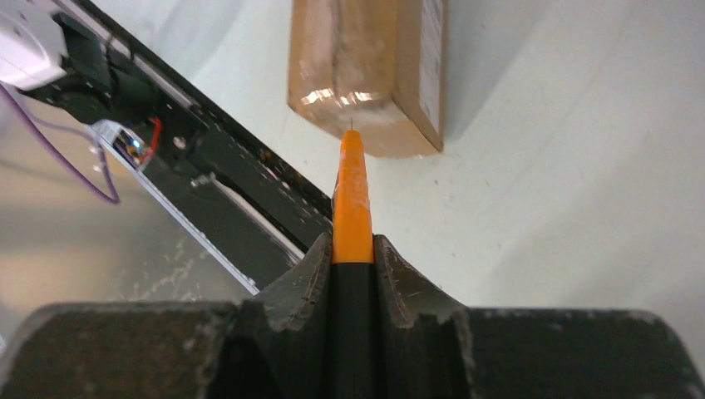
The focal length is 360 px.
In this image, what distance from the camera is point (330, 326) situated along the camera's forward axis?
103 millimetres

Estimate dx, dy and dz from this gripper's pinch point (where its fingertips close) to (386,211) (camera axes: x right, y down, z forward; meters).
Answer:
(0.034, -0.005, 0.241)

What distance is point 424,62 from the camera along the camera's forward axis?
10.52 inches

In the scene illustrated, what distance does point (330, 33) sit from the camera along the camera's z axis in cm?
22.9

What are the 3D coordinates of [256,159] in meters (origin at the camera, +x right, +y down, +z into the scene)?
(-0.122, -0.050, 0.440)

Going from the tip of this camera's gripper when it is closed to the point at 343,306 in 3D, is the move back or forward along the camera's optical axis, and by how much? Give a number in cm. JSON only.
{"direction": "back", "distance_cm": 4.2}

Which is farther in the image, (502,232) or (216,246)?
(216,246)

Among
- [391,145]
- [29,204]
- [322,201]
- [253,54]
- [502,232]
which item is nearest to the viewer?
[391,145]

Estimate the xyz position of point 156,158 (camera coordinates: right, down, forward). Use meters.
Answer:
(-0.264, -0.055, 0.471)

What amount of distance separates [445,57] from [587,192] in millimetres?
194

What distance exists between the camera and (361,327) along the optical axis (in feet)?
0.34

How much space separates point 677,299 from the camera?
31.6 cm

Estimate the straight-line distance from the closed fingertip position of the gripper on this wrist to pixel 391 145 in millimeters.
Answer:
183

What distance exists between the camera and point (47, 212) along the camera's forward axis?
0.53 metres

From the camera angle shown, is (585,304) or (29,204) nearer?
(585,304)

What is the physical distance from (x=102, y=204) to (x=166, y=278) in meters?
0.15

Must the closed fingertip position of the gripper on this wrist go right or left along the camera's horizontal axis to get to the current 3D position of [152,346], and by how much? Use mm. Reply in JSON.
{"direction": "left", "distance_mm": 18}

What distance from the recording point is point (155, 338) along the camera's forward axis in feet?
0.11

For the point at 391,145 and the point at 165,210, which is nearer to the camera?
the point at 391,145

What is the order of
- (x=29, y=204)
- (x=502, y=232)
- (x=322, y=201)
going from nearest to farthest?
1. (x=502, y=232)
2. (x=322, y=201)
3. (x=29, y=204)

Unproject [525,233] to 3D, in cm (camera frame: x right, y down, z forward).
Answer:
(16.8, 3.3, 35.2)

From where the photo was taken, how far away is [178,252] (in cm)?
45.8

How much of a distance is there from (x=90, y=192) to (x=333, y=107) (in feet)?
1.52

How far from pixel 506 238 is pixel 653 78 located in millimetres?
199

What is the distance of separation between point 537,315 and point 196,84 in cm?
51.3

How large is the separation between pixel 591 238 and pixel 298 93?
0.30 m

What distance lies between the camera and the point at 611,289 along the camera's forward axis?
33.0cm
